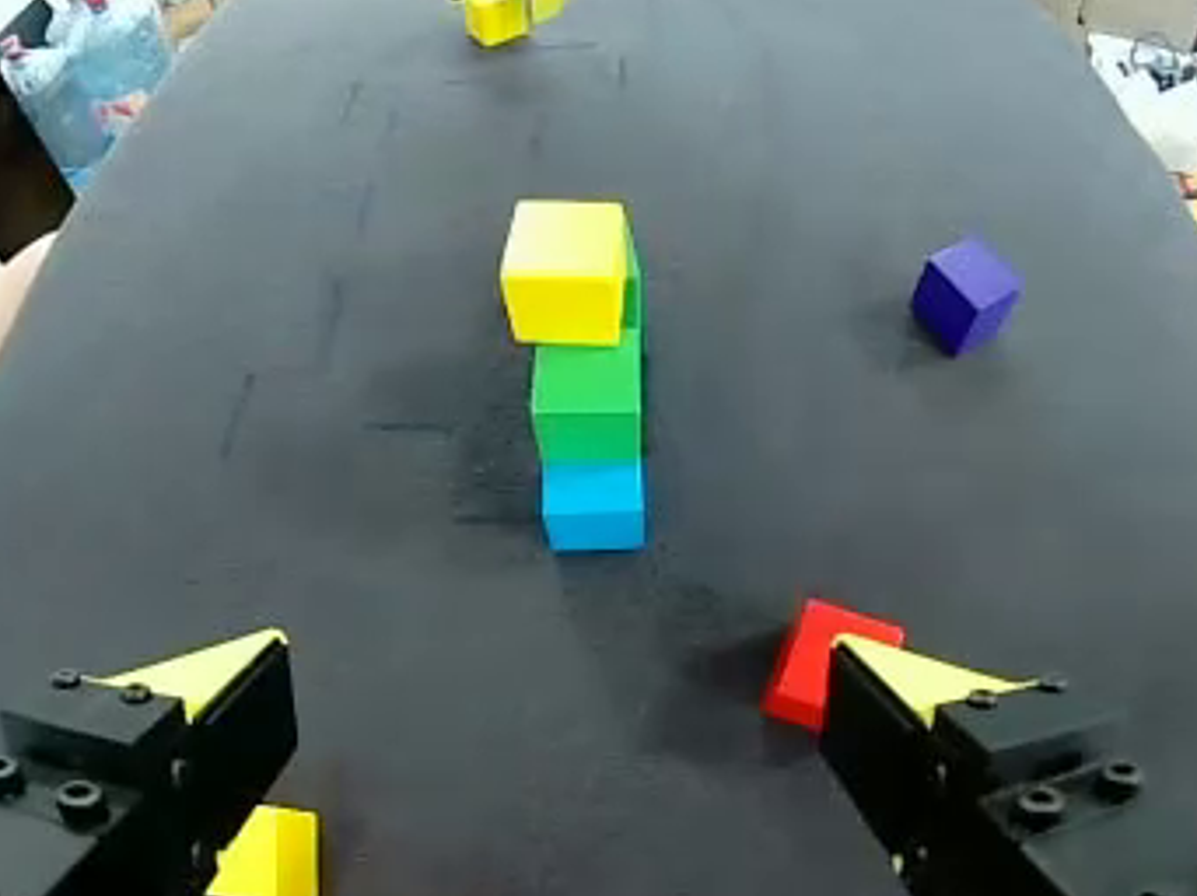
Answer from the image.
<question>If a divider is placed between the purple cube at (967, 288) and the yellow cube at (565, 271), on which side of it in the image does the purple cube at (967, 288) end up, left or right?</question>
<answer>right</answer>
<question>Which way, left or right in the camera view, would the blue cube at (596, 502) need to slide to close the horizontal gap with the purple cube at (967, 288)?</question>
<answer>right</answer>
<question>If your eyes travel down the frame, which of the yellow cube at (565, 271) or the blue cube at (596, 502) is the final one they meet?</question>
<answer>the blue cube</answer>
